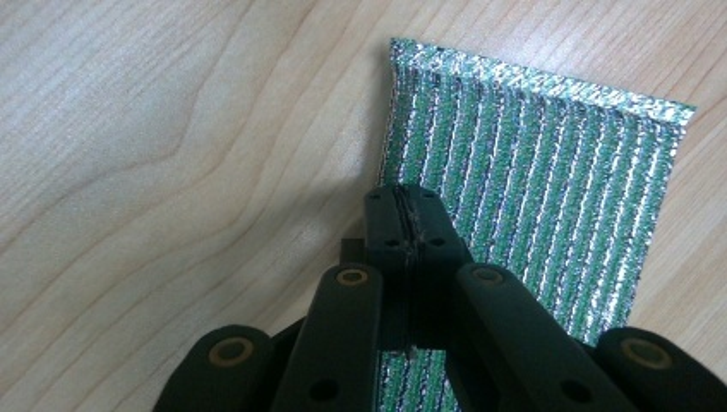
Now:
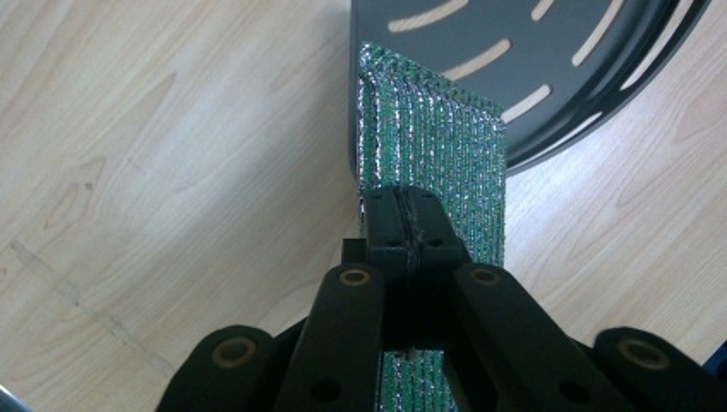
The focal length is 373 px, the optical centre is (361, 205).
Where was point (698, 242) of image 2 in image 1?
out of view
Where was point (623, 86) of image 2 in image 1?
out of view
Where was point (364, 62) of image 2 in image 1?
moved
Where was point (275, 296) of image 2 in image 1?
[34, 200]
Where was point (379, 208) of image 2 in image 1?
on the gripper
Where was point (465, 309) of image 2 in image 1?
on the gripper
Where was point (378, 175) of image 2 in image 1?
moved
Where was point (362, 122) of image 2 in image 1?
moved
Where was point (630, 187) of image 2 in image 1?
out of view
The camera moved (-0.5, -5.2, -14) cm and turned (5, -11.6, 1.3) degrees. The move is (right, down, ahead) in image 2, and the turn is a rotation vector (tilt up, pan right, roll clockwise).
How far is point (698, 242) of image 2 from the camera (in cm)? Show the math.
Same point in image 1: out of view, so can't triangulate
Depth: about 25.4 cm
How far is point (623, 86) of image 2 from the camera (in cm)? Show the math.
Same point in image 1: out of view, so can't triangulate
Depth: about 23.2 cm
